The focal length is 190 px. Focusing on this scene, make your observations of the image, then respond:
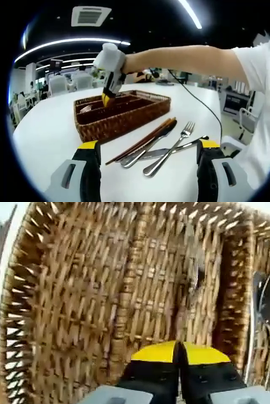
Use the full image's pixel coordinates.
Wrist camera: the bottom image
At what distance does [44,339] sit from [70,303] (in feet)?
0.14

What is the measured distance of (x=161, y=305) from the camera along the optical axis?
15.4cm

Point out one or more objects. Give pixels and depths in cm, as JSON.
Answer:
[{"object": "fork", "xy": [192, 274], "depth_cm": 15.3}]

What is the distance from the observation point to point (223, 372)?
7.6 centimetres

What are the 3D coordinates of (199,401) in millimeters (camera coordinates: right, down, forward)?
(23, 41, 64)

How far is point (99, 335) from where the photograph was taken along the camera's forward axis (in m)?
0.15

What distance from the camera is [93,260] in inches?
6.07

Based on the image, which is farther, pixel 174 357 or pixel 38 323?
pixel 38 323

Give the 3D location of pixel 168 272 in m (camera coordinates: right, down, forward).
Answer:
(0.028, -0.027, 0.155)

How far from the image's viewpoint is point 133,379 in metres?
0.08

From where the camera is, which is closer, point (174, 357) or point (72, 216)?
point (174, 357)

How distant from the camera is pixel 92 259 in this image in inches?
6.07

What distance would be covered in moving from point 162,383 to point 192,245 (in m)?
0.12

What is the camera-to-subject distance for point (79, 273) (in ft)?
0.51

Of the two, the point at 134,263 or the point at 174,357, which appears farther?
the point at 134,263

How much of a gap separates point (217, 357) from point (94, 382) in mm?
108

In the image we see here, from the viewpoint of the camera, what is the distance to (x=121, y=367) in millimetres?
146
